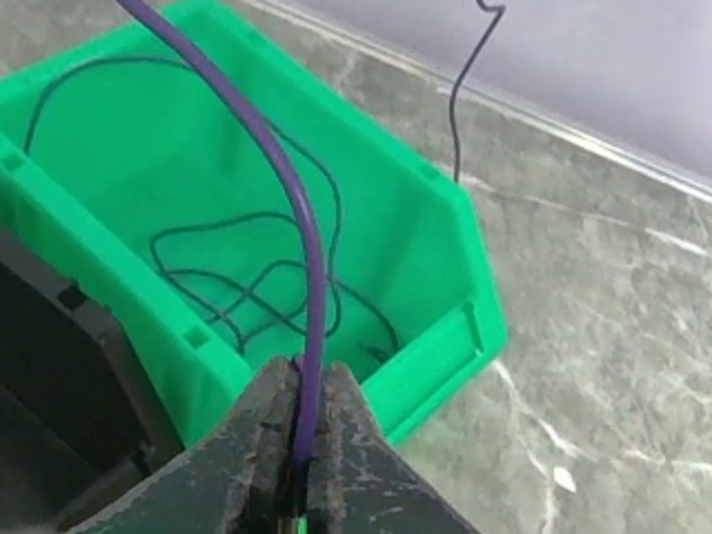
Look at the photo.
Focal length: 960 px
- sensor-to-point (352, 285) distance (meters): 0.403
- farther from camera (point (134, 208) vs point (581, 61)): point (581, 61)
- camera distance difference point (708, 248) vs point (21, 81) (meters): 0.143
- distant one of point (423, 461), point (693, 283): point (693, 283)
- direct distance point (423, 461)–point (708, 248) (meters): 0.203
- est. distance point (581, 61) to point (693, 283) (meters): 0.150
